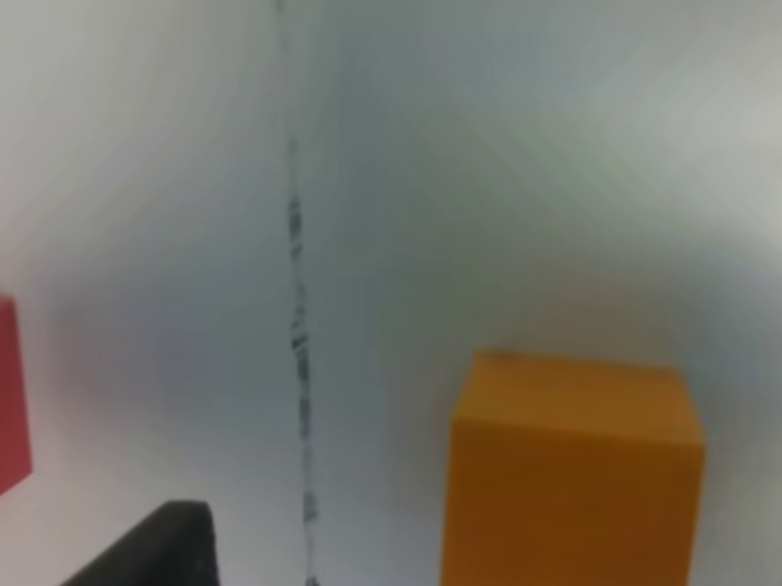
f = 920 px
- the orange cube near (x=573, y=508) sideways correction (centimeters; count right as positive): +1.1
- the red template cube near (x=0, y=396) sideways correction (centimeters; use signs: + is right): -9.9
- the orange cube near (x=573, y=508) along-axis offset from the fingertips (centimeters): 1.8
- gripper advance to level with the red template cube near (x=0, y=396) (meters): 0.063
